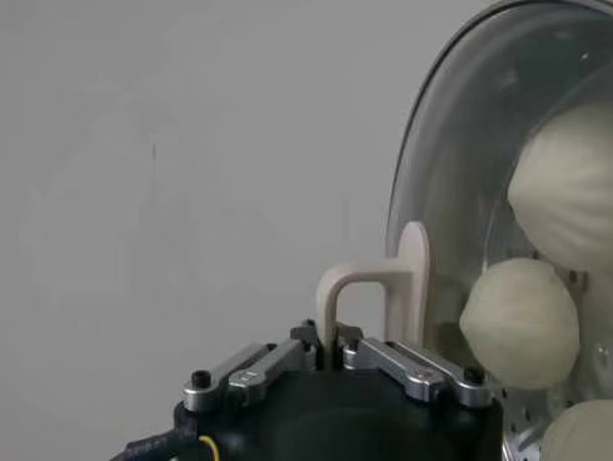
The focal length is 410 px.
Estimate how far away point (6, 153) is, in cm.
45.4
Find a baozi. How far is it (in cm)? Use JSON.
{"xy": [601, 206], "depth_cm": 17.1}
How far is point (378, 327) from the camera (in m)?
0.483
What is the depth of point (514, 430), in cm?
28.0
